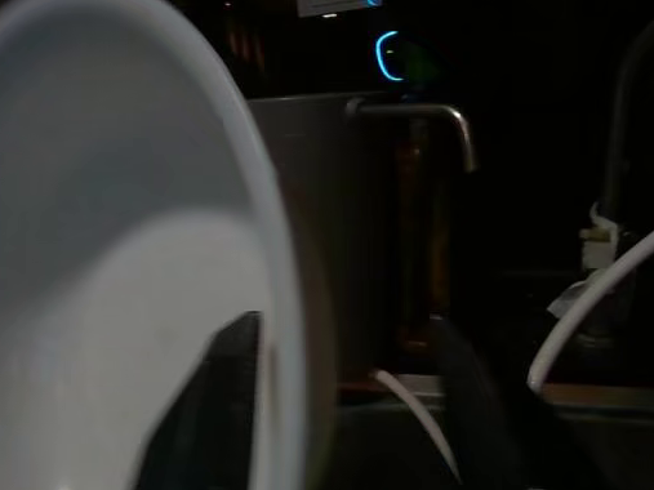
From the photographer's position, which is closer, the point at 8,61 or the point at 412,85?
the point at 8,61

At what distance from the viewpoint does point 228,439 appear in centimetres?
7.1

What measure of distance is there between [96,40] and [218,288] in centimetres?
6.4

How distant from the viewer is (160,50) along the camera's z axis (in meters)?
0.11

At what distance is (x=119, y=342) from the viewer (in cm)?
14.8

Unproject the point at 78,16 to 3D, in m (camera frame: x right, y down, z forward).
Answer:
(-0.052, -0.048, 0.107)

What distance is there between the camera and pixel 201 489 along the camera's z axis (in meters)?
0.06

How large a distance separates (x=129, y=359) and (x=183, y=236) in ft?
0.13

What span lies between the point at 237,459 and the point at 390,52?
489mm

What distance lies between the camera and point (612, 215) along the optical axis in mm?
446

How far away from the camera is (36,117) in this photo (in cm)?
13.3

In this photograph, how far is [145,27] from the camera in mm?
103

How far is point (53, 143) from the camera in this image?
139 millimetres

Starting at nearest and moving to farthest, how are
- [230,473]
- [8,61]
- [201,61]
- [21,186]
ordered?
1. [230,473]
2. [201,61]
3. [8,61]
4. [21,186]

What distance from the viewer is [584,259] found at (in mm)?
458

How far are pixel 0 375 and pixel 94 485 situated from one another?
44 mm

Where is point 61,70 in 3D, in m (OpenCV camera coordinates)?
(-0.064, -0.042, 0.122)

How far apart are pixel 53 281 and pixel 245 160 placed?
10.1 centimetres

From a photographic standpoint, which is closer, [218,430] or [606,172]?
[218,430]

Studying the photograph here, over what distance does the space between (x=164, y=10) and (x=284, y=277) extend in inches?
2.25

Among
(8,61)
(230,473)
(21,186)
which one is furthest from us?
(21,186)

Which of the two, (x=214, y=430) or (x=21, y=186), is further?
(x=21, y=186)

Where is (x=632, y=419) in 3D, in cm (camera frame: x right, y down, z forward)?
(24.8, 14.2, 42.9)
